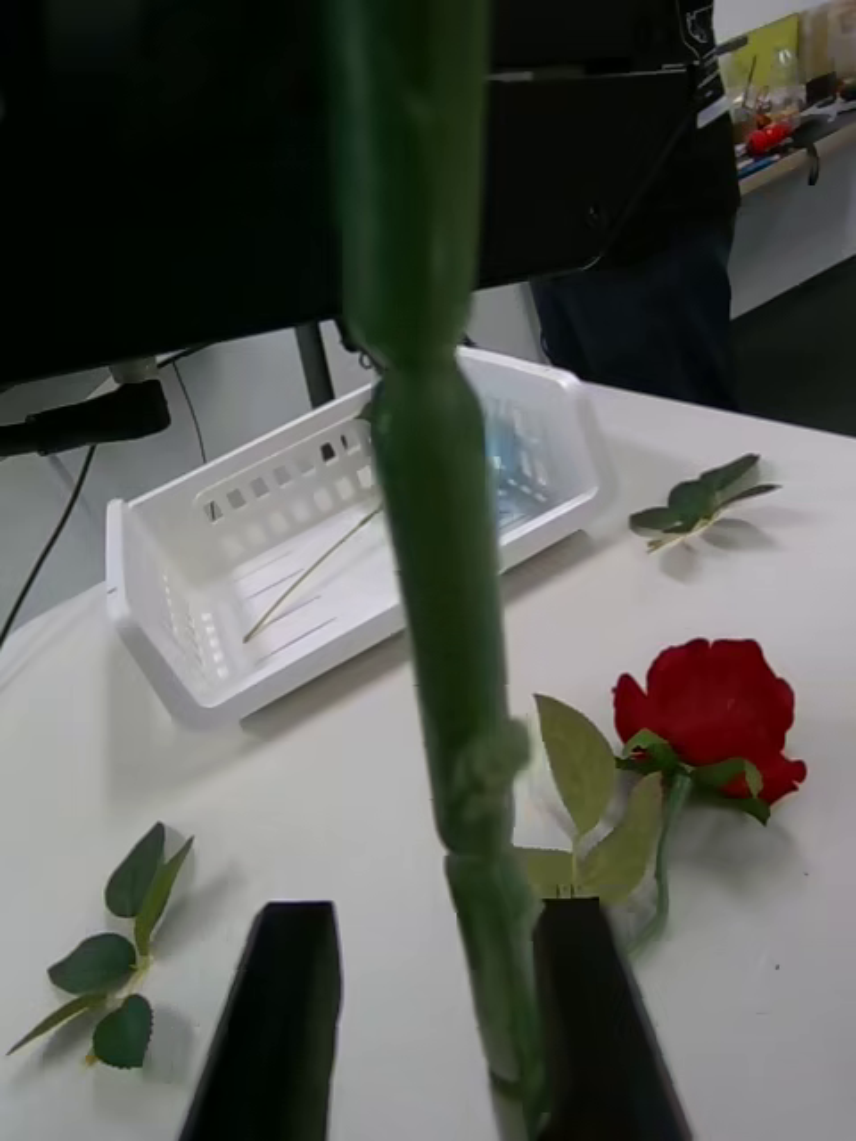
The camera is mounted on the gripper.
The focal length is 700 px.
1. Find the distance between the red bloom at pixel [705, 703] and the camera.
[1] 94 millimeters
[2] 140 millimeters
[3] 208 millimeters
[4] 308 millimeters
4
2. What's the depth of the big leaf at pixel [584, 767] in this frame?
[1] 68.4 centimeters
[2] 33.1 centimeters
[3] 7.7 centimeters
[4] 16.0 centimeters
2
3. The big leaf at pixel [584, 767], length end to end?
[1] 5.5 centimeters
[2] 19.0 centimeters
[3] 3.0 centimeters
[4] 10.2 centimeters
1
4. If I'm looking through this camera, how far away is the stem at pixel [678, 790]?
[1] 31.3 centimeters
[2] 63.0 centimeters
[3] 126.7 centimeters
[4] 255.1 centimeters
1
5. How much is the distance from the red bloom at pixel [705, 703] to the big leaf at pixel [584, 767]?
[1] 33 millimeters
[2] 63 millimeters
2
